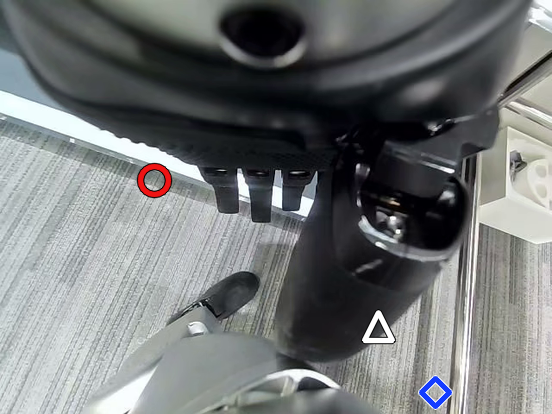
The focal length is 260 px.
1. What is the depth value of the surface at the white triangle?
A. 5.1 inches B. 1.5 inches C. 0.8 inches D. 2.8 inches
D. 2.8 inches
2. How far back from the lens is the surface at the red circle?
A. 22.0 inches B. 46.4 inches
A. 22.0 inches
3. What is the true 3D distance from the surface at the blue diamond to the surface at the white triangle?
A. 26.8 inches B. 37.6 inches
A. 26.8 inches
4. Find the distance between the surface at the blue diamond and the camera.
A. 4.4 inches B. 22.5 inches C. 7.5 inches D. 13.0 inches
B. 22.5 inches
